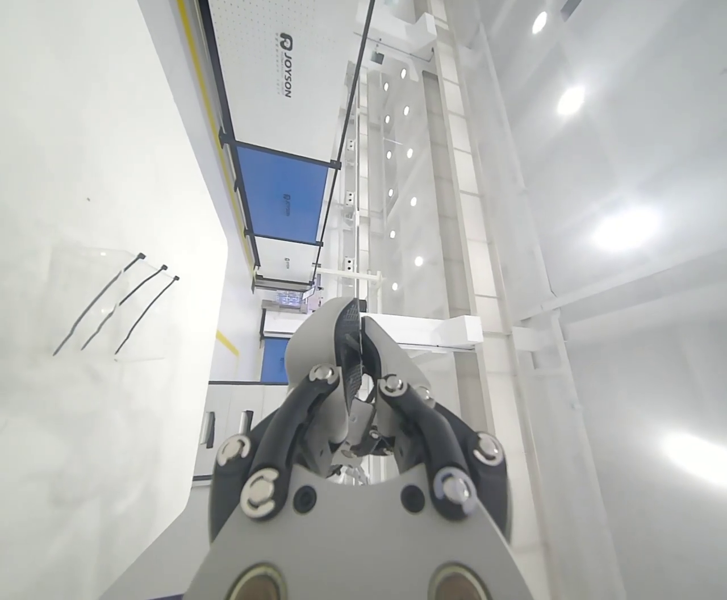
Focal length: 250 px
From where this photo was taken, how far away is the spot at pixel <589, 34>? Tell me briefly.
The depth of the spot at pixel <589, 34> is 2.220 m.
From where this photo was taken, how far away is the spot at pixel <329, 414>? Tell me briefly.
The depth of the spot at pixel <329, 414> is 0.087 m.
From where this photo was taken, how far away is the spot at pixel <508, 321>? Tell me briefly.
The depth of the spot at pixel <508, 321> is 2.887 m.
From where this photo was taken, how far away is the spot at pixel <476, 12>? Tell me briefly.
The depth of the spot at pixel <476, 12> is 3.399 m.
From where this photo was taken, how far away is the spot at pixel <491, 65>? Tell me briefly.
The depth of the spot at pixel <491, 65> is 3.161 m.
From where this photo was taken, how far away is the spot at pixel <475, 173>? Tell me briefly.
The depth of the spot at pixel <475, 173> is 3.341 m.
